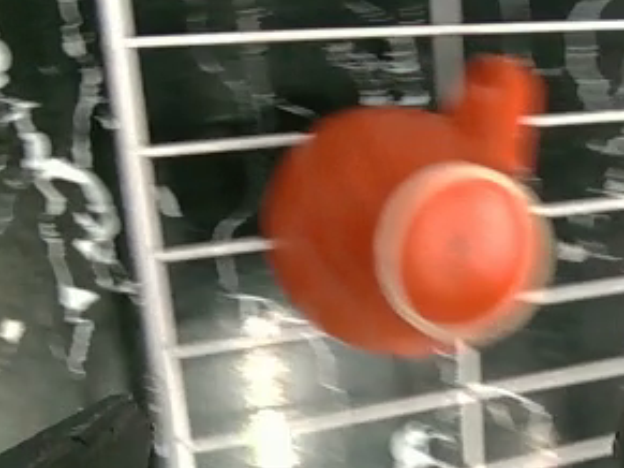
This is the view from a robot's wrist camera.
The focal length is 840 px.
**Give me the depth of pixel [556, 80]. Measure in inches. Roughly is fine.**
approximately 11 in

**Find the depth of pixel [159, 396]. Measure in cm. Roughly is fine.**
approximately 26 cm

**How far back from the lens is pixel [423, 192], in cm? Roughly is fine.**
approximately 17 cm

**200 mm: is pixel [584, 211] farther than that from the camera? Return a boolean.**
true

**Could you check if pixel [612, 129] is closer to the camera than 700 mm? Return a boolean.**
true

